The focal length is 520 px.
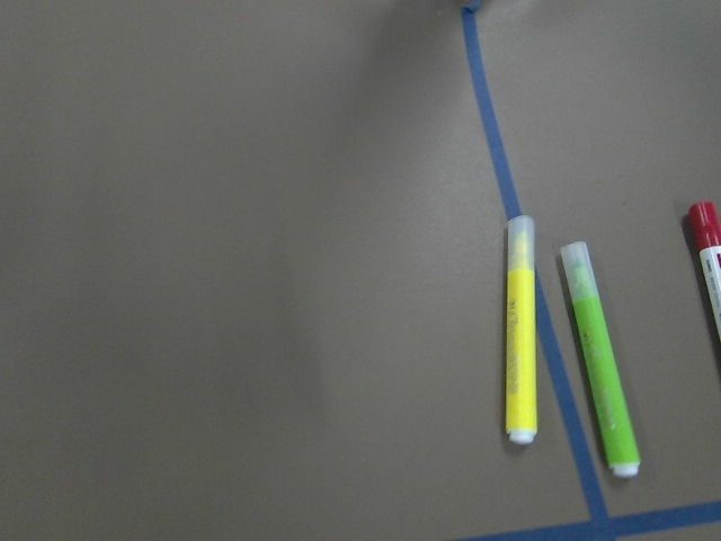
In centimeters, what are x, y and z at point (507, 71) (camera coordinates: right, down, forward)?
(10.2, -14.0, 36.3)

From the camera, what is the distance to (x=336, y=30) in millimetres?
361

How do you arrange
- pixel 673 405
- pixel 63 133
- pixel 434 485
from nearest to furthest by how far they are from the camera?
pixel 434 485 → pixel 673 405 → pixel 63 133

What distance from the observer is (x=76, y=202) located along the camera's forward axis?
0.952 feet

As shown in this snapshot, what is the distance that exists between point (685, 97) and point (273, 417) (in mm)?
358

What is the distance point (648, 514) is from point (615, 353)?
8.1 cm

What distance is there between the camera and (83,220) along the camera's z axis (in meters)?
0.29

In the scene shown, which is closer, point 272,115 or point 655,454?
point 655,454

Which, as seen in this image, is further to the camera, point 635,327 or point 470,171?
point 470,171

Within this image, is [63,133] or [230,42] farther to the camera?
[230,42]

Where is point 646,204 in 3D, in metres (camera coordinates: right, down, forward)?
(0.181, -0.043, 0.331)

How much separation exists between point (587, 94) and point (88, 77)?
329 mm

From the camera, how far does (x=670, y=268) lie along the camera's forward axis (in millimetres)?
314

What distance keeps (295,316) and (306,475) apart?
7.9cm

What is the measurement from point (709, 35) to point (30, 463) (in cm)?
52.7

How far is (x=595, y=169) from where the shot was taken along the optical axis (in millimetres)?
338

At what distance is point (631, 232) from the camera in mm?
322

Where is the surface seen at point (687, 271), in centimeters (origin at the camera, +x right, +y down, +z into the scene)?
(19.8, -0.1, 31.5)

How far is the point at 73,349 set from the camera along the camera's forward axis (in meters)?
0.26

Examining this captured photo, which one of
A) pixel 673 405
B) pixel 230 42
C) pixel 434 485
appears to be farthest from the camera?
pixel 230 42

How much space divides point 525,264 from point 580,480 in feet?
0.38

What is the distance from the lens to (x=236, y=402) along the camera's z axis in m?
0.26

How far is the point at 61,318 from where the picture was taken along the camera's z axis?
0.27 meters
